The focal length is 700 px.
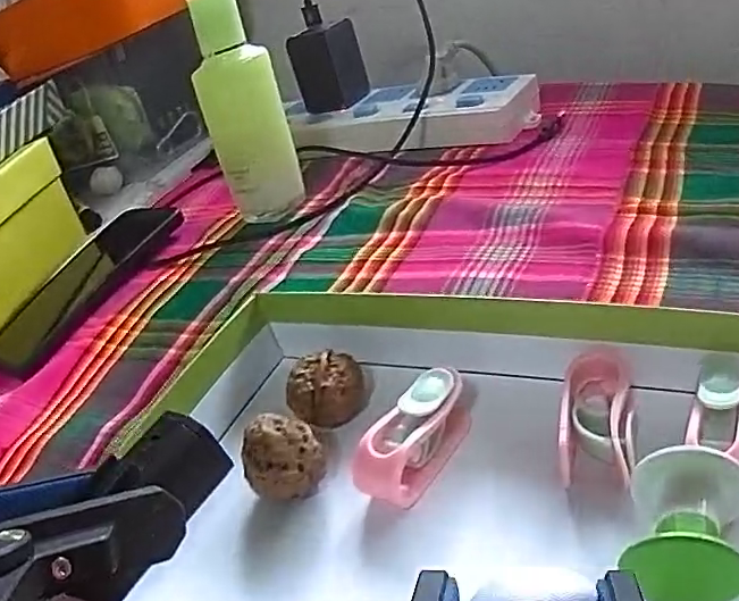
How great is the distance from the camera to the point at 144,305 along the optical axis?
1.331ft

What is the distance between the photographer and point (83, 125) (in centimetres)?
63.6

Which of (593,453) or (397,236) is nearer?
(593,453)

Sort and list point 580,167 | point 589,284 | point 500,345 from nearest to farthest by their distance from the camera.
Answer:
point 500,345 → point 589,284 → point 580,167

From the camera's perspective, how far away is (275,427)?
0.746 ft

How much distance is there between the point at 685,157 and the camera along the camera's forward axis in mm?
374

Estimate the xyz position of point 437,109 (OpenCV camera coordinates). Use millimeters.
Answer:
(42, -131, 467)

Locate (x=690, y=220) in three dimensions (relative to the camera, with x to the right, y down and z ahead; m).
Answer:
(0.152, -0.042, 0.310)

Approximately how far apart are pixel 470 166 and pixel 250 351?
206 millimetres

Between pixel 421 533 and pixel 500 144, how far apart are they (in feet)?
1.013

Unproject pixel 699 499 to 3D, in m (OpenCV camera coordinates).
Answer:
(0.083, 0.050, 0.158)

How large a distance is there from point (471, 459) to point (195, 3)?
0.316m

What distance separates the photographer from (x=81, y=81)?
1.968 feet

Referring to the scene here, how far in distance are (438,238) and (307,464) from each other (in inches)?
6.69

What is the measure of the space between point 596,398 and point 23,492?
0.174 meters

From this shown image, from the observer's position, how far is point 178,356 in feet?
1.141

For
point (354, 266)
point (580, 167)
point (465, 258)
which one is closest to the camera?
point (465, 258)

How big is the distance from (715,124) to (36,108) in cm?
53.0

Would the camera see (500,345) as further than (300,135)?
No

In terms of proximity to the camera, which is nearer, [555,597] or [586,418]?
[555,597]

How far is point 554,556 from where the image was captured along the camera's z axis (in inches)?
7.29

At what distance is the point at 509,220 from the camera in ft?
1.157

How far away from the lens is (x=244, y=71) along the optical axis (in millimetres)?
407
